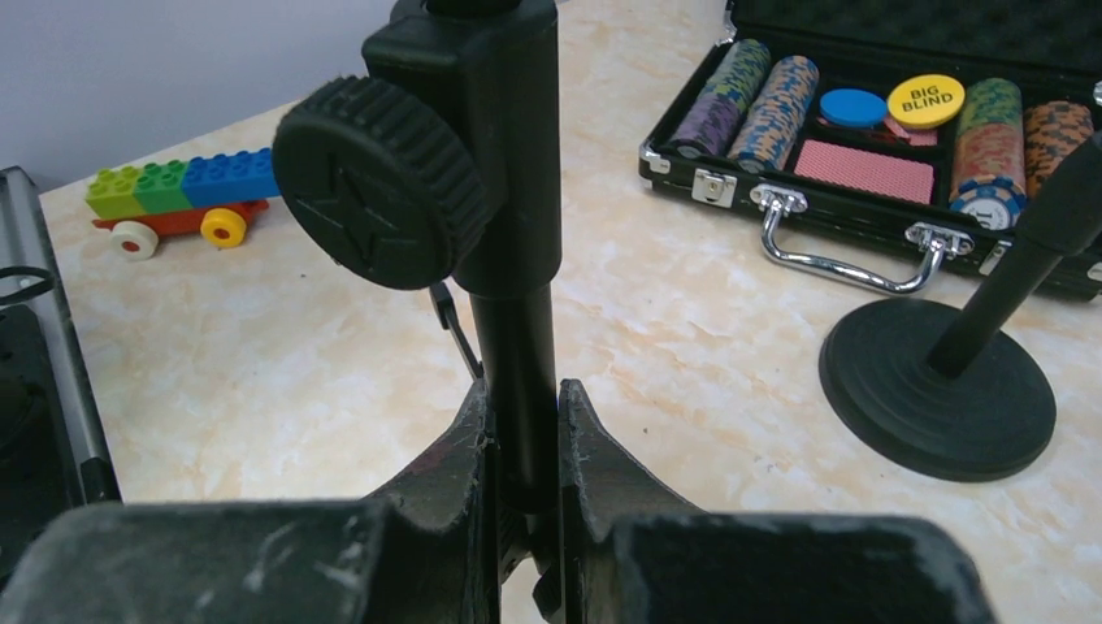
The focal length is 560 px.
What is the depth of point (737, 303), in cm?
35.0
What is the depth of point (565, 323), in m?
0.346
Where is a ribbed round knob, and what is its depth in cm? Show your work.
Location: (373, 165)
Endpoints: (298, 105), (462, 257)
Size in pixels = sqrt((462 - 298)^2 + (257 - 105)^2) = 224 px
True size: about 2.5 cm
Depth = focal length * true size / size in pixels = 560 * 2.5 / 224 = 6.2 cm
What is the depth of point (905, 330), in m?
0.306
